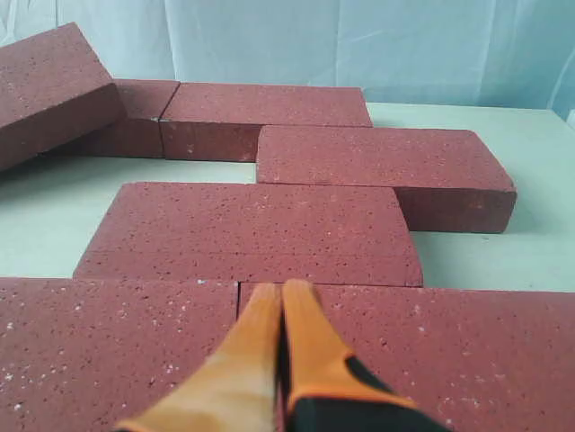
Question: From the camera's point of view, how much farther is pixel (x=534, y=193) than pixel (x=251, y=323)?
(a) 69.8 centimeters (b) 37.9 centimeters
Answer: b

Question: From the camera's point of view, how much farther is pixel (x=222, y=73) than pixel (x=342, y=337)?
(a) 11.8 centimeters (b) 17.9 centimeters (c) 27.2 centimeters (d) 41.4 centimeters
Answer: d

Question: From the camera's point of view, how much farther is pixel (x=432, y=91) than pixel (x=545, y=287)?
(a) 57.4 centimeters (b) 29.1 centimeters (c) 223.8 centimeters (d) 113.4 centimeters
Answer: b

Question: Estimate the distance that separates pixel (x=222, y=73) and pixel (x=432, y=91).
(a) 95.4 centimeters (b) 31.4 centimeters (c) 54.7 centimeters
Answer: b

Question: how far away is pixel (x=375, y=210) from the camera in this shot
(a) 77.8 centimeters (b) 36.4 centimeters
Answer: b

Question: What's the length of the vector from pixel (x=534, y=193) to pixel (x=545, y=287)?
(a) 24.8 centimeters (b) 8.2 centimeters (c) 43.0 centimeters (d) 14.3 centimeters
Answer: d

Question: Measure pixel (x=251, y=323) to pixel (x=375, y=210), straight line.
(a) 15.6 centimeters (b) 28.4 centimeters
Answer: b

